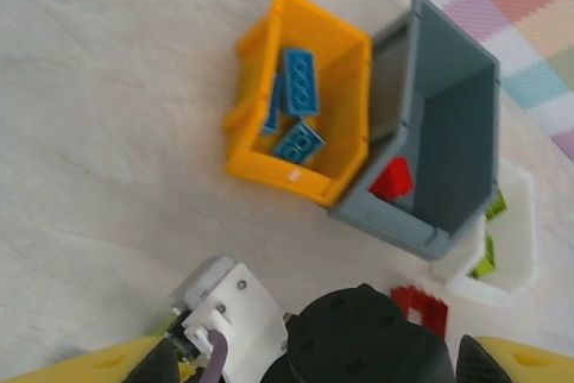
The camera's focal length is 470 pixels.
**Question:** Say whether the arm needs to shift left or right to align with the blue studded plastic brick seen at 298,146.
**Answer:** Left.

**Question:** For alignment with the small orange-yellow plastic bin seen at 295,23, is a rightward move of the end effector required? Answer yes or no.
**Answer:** No.

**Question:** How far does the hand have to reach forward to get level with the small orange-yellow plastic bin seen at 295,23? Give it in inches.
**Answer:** About 16.6 in.

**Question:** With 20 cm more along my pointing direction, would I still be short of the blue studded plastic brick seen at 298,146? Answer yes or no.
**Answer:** Yes.

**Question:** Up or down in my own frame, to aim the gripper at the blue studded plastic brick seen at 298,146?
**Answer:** Down.

